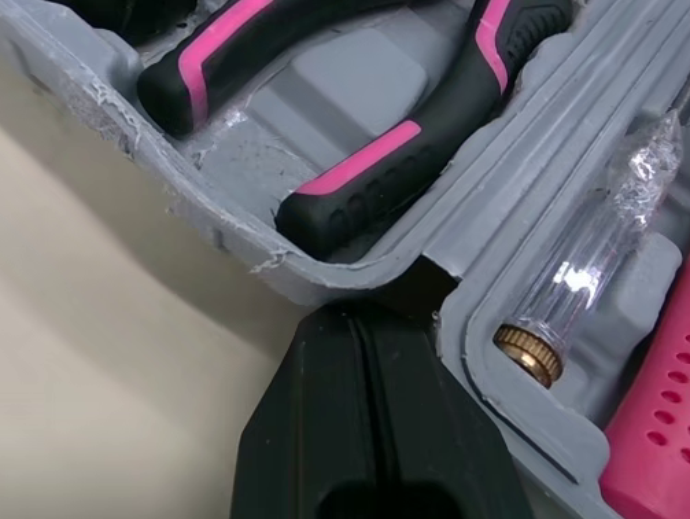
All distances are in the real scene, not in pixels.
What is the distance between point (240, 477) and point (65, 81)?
2.45 inches

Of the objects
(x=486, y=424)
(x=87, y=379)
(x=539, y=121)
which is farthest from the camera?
(x=539, y=121)

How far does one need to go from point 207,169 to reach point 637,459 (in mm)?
87

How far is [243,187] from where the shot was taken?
0.331 ft

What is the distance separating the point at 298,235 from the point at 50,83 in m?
0.04

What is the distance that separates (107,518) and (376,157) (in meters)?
0.07

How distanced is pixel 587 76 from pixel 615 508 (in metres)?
0.08

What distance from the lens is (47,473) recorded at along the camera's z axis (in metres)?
0.08

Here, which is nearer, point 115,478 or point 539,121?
point 115,478

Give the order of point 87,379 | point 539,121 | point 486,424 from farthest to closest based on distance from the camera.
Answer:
point 539,121 > point 87,379 > point 486,424

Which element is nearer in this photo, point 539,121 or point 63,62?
point 63,62

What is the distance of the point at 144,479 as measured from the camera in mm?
82

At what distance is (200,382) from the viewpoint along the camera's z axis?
0.09m

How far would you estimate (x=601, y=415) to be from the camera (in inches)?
4.03

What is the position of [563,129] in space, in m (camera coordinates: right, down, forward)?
(0.042, -0.025, 0.107)

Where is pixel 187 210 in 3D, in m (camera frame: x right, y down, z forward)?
(-0.024, -0.007, 0.080)

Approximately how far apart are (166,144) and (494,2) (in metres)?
0.08

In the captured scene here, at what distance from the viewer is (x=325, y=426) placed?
6.0 cm

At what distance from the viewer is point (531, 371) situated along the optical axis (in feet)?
0.29

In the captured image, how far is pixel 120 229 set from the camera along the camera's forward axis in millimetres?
98

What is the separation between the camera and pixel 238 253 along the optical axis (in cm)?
8.1

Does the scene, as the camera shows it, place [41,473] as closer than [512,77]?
Yes

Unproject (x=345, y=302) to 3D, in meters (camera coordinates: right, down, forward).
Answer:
(0.000, 0.007, 0.085)
